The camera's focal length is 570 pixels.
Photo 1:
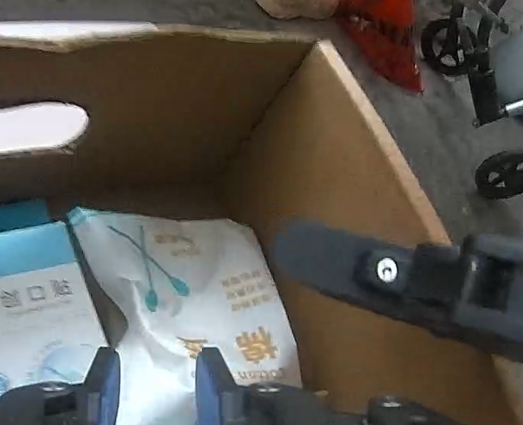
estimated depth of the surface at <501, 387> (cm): 18.6
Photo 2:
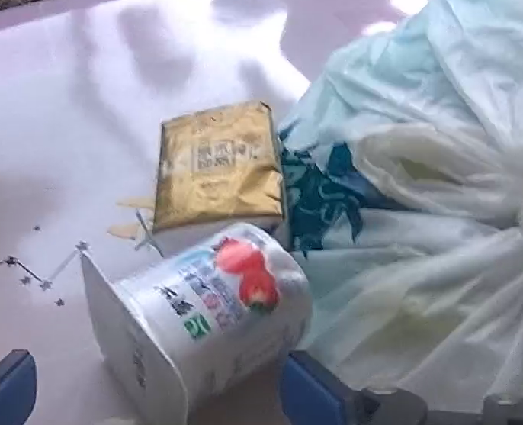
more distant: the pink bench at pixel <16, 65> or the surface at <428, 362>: pink bench at pixel <16, 65>
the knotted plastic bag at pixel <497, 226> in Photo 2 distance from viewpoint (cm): 16.1
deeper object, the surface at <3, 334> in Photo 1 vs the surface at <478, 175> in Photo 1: surface at <478, 175> in Photo 1
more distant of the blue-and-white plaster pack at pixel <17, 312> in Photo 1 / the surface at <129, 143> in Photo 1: surface at <129, 143> in Photo 1
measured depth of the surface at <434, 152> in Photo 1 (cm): 125.0
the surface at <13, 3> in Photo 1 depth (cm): 89.0
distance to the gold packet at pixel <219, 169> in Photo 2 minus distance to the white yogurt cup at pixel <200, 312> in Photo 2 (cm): 6.9
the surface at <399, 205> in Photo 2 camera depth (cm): 18.4
